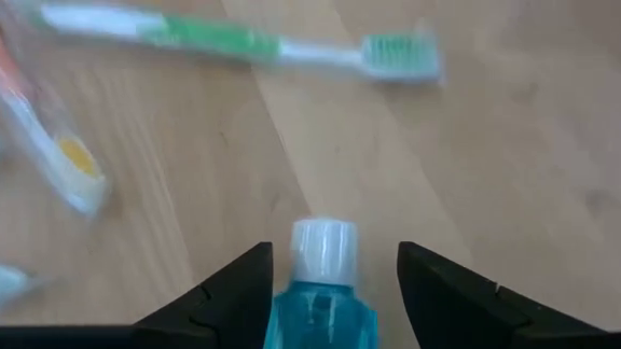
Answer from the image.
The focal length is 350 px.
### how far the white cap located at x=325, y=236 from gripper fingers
About 0.3 inches from the white cap located at x=325, y=236.

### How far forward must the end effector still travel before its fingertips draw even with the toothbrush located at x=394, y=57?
Around 2.0 inches to go.

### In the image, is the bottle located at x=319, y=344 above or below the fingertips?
The bottle located at x=319, y=344 appears below the fingertips in the image.

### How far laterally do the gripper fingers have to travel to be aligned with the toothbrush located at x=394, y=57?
Around 1.0 inches to the right.

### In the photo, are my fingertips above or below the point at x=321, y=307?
The fingertips appear above the point at x=321, y=307 in the photo.

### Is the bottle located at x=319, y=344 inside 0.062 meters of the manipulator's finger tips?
yes

